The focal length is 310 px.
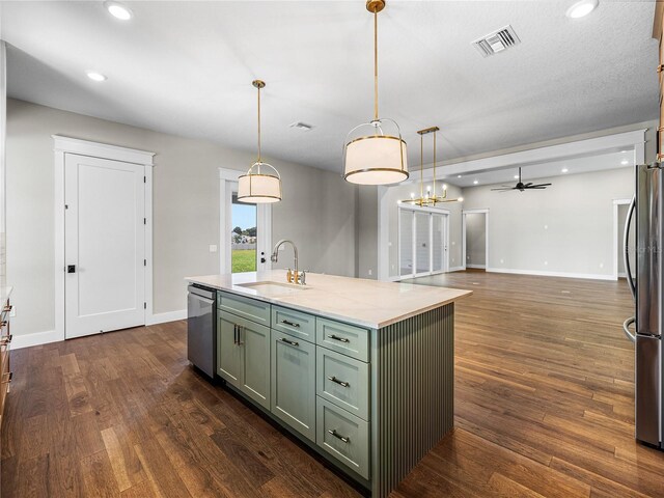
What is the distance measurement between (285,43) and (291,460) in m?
3.04

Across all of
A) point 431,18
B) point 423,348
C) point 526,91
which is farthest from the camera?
point 526,91

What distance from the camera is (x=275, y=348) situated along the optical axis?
2.07 metres

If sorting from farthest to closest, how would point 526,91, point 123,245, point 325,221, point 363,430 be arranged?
point 325,221, point 123,245, point 526,91, point 363,430

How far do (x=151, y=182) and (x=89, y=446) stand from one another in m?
3.66

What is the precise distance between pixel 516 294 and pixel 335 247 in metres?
4.19

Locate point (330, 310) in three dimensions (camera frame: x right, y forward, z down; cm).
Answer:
(-1, 169, 33)

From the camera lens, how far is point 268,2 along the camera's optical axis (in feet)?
7.11

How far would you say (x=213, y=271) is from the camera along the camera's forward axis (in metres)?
5.38

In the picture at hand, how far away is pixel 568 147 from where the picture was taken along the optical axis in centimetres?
500

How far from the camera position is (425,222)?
416 inches

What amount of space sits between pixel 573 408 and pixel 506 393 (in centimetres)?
44

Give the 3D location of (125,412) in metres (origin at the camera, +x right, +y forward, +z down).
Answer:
(-1.54, 2.34, 1.22)

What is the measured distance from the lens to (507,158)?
5.58m

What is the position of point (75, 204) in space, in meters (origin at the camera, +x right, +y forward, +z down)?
(-3.28, 4.02, -0.56)

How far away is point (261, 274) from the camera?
3422 mm

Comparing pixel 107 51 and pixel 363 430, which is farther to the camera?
pixel 107 51

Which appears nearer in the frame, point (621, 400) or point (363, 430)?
point (363, 430)

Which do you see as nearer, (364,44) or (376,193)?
(364,44)

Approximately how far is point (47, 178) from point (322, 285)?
374cm

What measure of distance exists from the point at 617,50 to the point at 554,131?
2204 mm

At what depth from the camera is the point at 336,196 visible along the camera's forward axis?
7.54 metres

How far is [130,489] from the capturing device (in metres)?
1.62
